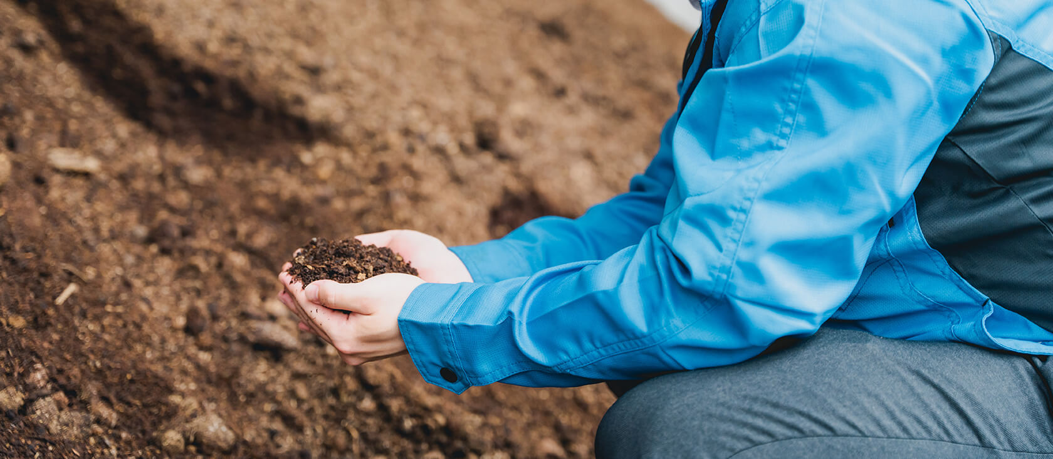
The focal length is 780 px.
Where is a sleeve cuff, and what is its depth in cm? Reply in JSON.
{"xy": [435, 333], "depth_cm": 88.7}
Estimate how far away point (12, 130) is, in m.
1.316
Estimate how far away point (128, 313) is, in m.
1.223
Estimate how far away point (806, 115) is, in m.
0.758
